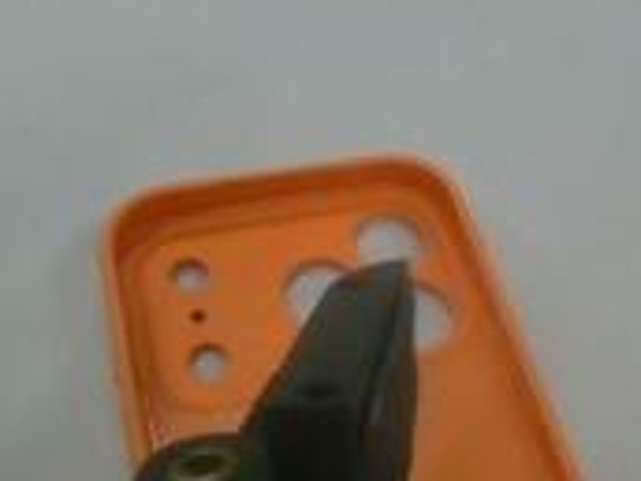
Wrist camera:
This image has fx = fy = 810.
Prompt: Is the spot at pixel x=314, y=50 in front of the spot at pixel x=203, y=210, as seen from the camera?
Response: No

Prompt: Is the spot at pixel x=31, y=367 in front of the spot at pixel x=333, y=404, as seen from the camera?
Response: No

Prompt: So how far away from us is the spot at pixel x=493, y=184 in this picture? Answer in a sentence.
Response: As far as I can tell, the spot at pixel x=493, y=184 is 8.0 inches from the camera.

Prompt: Measure the straight-line distance from the spot at pixel x=493, y=184 to the spot at pixel x=616, y=154. Answer in a sentence.
Response: The segment joining the spot at pixel x=493, y=184 and the spot at pixel x=616, y=154 has a length of 1.5 inches.

Prompt: What's the camera depth reading for the spot at pixel x=616, y=154? Answer in a sentence.
Response: The distance from the camera to the spot at pixel x=616, y=154 is 8.3 inches.

Prompt: From this vantage point, how far off is the spot at pixel x=24, y=68? Answer in a sentence.
Response: The z-distance from the camera to the spot at pixel x=24, y=68 is 8.3 inches.

